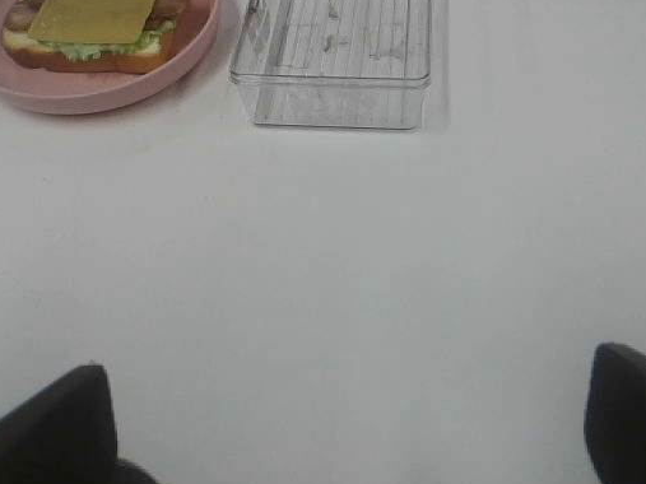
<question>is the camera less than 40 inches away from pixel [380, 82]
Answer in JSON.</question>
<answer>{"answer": true}</answer>
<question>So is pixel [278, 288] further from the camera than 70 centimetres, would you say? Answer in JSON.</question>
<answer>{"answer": false}</answer>
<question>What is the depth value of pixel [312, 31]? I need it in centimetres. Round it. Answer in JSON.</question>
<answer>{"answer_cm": 51}</answer>
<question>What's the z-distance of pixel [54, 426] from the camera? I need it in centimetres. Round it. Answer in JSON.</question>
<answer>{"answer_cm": 10}</answer>
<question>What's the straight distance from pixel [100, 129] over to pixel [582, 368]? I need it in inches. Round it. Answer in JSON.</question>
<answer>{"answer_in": 14}</answer>
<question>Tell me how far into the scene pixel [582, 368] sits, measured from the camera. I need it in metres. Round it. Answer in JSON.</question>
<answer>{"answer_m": 0.34}</answer>
